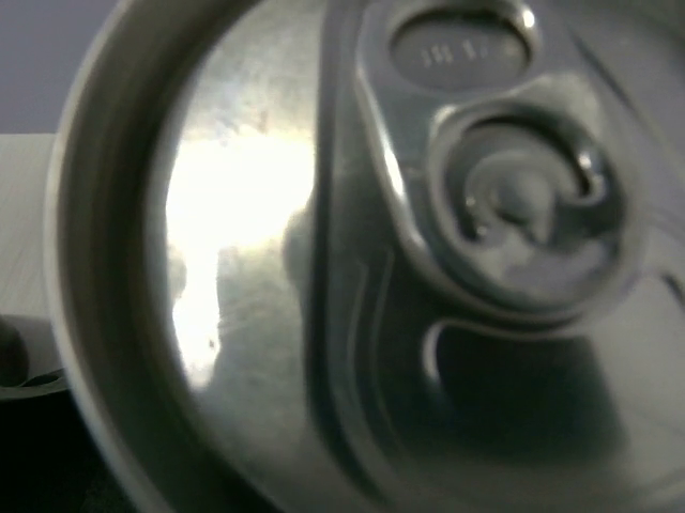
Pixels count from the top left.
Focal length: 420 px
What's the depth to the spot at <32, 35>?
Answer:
about 280 mm
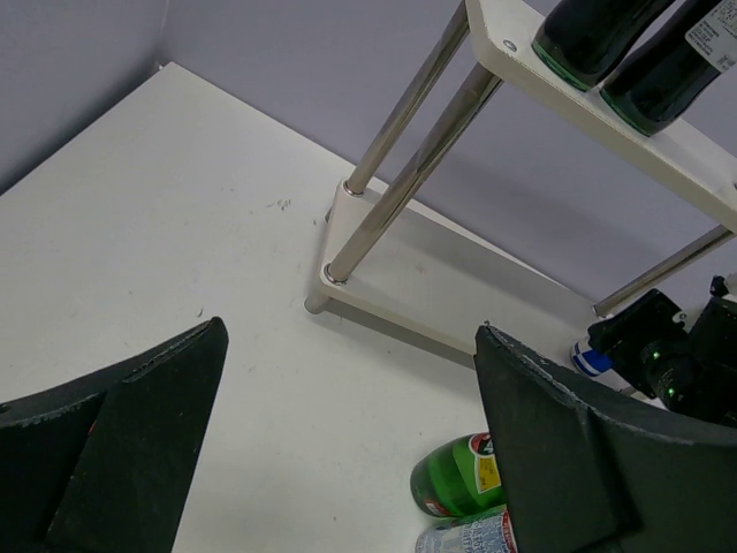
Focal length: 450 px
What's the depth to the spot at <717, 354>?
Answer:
about 403 mm
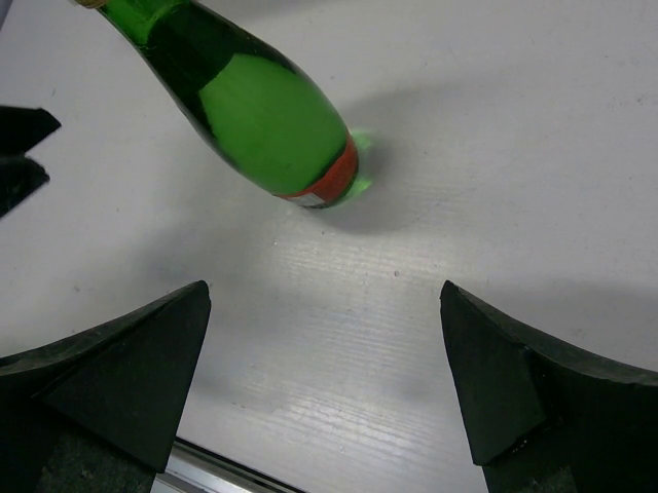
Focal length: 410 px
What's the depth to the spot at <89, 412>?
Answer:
about 80 mm
